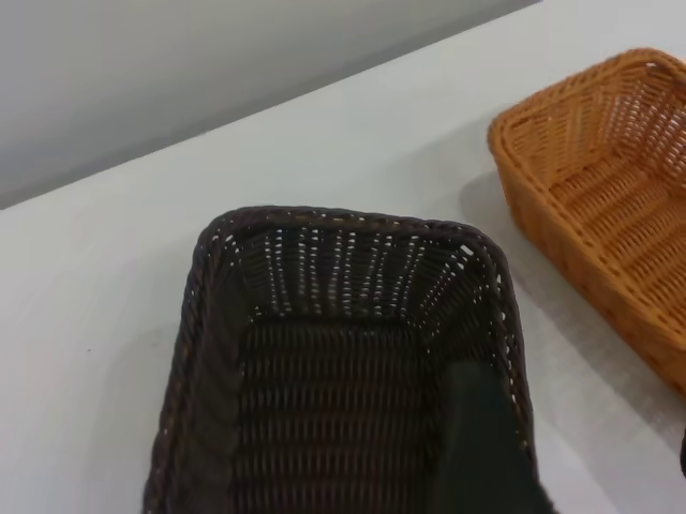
[request] Answer this for the image: pixel <411, 488> closer to the camera than pixel <532, 121>?
[reply] Yes.
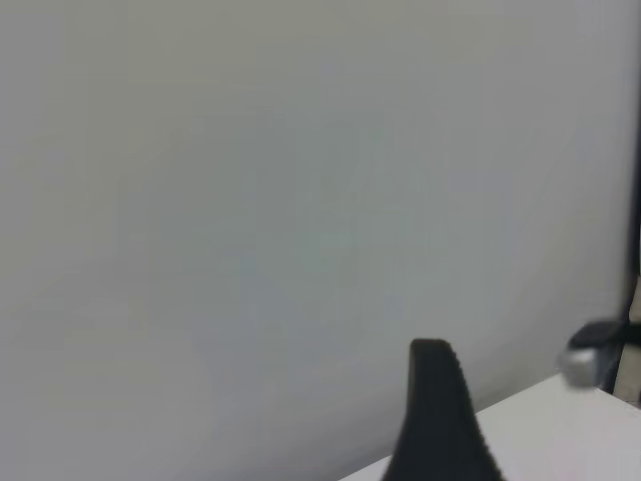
[request] Answer this for the image: pixel <531, 197> closer to the camera than pixel <148, 309>?
[reply] No.
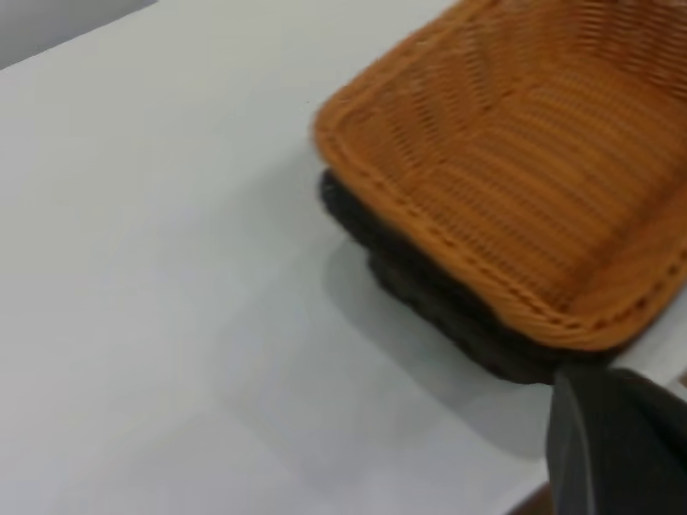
[request] Answer this for the image: pixel <214, 142> closer to the camera than pixel <325, 333>?
[reply] No.
